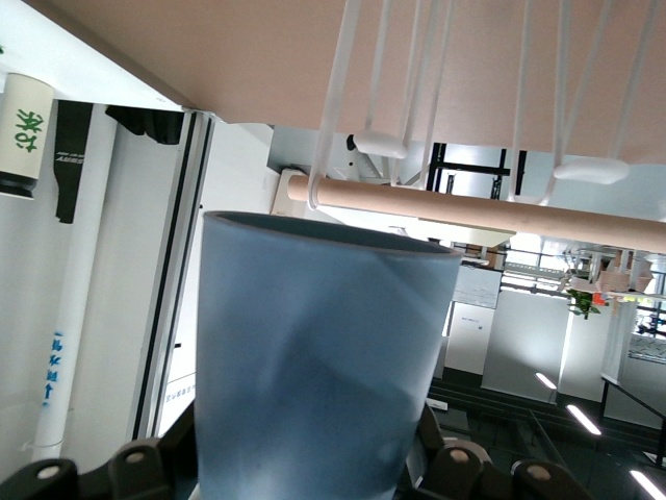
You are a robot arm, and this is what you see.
Pick the nearer of the surface at 387,129 and the surface at 348,301. the surface at 348,301
Give an estimate of the distance between the surface at 348,301 and the surface at 380,72. Round it. approx. 39 cm
Is the surface at 394,154 in front of the surface at 141,451, as seen from the camera? no
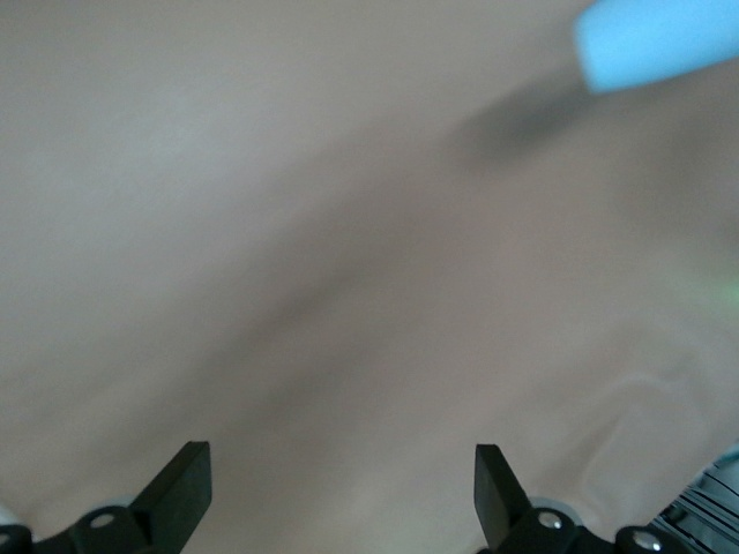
Pick the nearer of the surface at 168,249 and the surface at 524,471. the surface at 168,249
Give an estimate of the distance between the surface at 377,184 and the surface at 168,249. Round it. approx. 24 cm
Is the surface at 455,489 in front of the surface at 7,314, as seen from the camera? no
